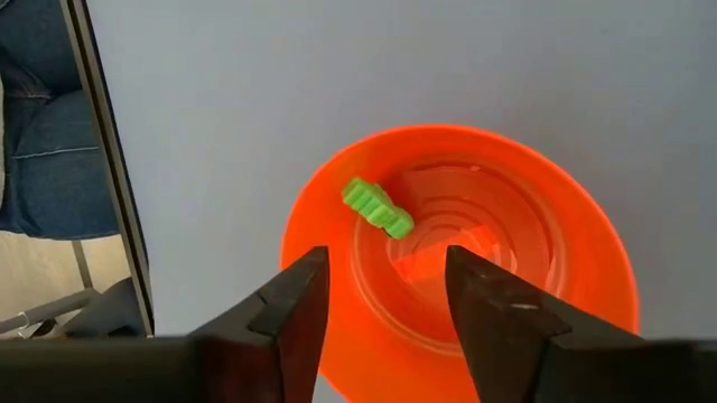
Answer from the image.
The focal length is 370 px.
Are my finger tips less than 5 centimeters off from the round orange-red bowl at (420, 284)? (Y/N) N
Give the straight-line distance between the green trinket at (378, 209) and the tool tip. Roughly 3.8 centimeters
